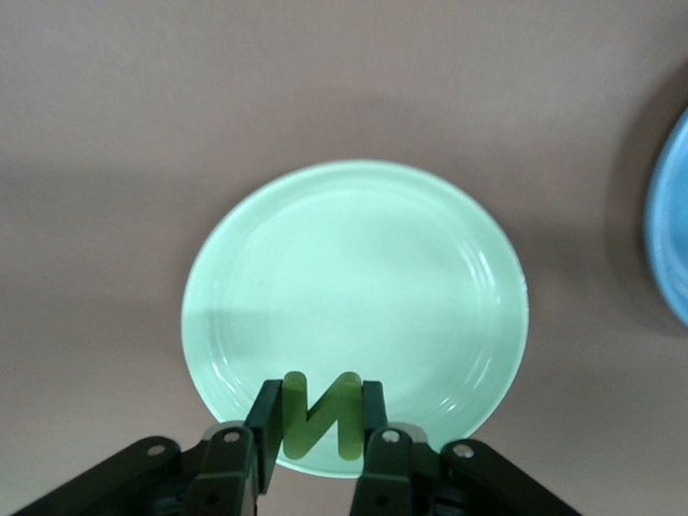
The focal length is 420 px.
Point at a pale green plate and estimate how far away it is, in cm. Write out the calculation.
Pixel: (363, 268)
Opposite edges: (189, 276), (526, 320)
Span in pixels = sqrt((526 - 189)^2 + (320 - 276)^2) = 340 px
Actual span ≈ 19.0 cm
Depth = focal length * actual span / span in pixels = 420 * 19.0 / 340 = 23.5 cm
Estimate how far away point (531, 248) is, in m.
0.255
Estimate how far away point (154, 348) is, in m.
0.264
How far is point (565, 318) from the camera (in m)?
0.269
